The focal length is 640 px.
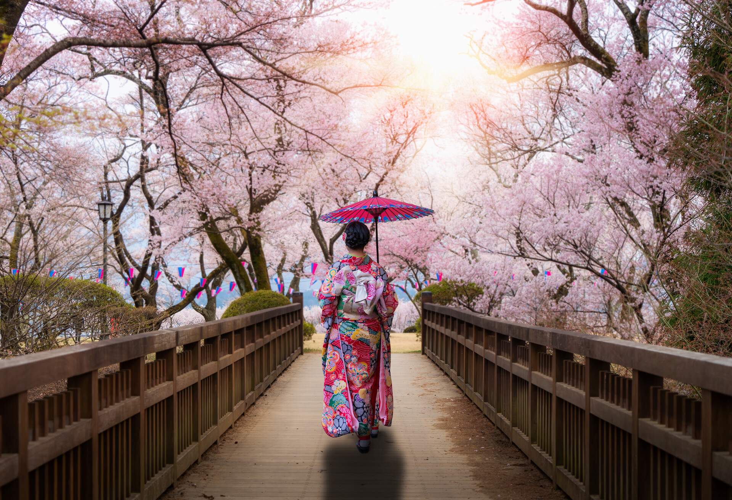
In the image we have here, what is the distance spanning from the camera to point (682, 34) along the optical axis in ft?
28.2

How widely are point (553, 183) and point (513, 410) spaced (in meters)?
9.19

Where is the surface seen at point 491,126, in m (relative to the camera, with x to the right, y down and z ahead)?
(3.13, -3.08, 16.03)

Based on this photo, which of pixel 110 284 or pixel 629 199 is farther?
pixel 110 284

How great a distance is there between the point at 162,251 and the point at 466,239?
32.8 feet

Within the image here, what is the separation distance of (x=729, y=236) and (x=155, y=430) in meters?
5.19

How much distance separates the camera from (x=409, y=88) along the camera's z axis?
1051 cm

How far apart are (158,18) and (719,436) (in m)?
10.0

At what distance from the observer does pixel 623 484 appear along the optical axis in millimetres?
3178

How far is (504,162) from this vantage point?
24.1 m

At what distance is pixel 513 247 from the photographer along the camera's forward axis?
13.3m

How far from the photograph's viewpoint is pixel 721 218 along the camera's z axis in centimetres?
648

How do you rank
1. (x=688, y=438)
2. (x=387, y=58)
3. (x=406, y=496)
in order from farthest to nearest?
(x=387, y=58)
(x=406, y=496)
(x=688, y=438)

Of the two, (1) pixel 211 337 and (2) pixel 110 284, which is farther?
(2) pixel 110 284

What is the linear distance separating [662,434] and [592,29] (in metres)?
13.9

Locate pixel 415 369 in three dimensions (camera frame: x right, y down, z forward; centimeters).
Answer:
(86, 206, 1111)

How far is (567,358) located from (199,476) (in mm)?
2721

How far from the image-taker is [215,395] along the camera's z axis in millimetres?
5523

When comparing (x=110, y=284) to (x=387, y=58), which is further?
(x=110, y=284)

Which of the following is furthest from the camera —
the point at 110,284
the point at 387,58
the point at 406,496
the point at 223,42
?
the point at 110,284

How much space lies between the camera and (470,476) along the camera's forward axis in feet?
15.5

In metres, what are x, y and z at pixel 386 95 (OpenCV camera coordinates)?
(0.66, -5.11, 21.23)

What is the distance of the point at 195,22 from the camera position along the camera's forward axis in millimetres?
14016
